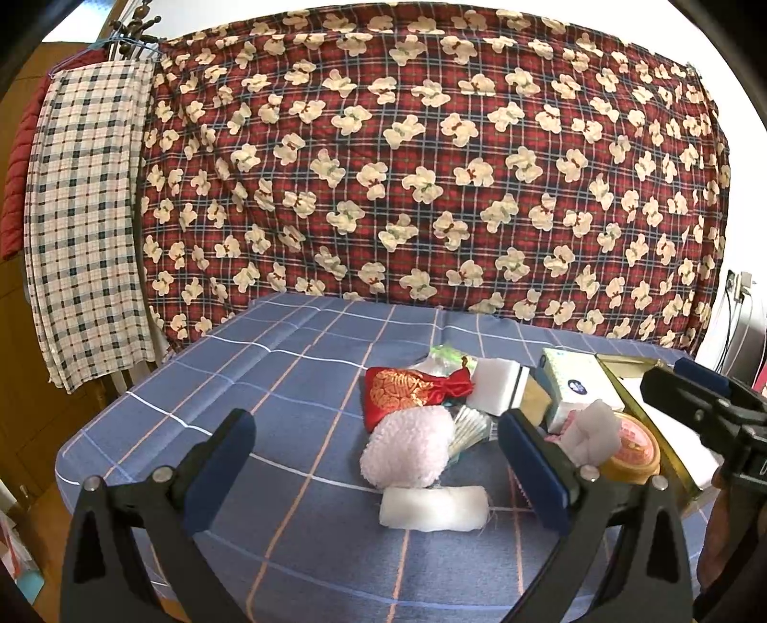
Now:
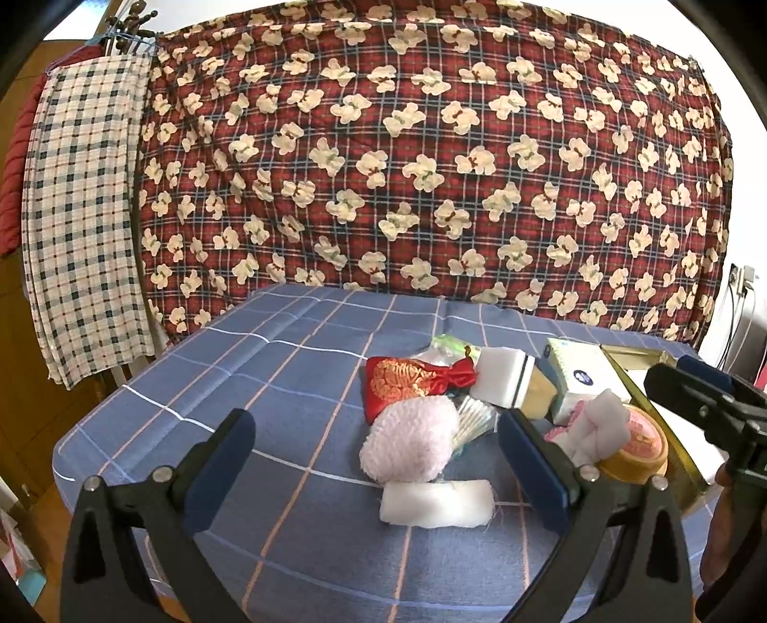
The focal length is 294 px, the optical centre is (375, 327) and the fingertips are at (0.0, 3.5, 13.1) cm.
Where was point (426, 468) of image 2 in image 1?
[423, 474]
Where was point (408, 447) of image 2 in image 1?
[406, 454]
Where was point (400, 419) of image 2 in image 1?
[399, 427]
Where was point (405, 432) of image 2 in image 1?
[404, 440]
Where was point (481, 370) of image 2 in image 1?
[477, 380]
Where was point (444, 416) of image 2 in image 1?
[441, 425]
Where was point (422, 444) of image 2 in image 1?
[420, 452]
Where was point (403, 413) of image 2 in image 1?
[401, 422]
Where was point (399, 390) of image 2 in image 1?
[398, 400]
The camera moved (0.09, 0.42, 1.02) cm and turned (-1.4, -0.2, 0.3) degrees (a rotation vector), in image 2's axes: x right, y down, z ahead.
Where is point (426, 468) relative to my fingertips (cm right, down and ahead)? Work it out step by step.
Match in image 1: (423, 474)
Lens distortion: too large to triangulate
Depth by eye ≈ 17.2 cm
Right of the camera ≈ 3.3 cm
Down from the camera ≈ 9.1 cm
Offset = (right, down, depth) - fingertips = (3.3, 9.1, 17.2) - (0.0, 3.5, 13.1) = (3.3, 5.6, 4.1) cm
Between the fingers? no
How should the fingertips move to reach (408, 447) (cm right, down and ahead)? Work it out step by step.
Match in image 1: (406, 454)
Lens distortion: small
Without the rotation = (406, 454) rotated by (1.4, 0.2, -0.3) degrees = (407, 445)
Shift in y = 445 - 447 = -2 px, too small to triangulate
Depth by eye ≈ 18.1 cm
Right of the camera ≈ 2.2 cm
Down from the camera ≈ 7.9 cm
Offset = (right, down, depth) - fingertips = (2.2, 7.9, 18.1) - (0.0, 3.5, 13.1) = (2.2, 4.4, 5.0) cm
Between the fingers? no
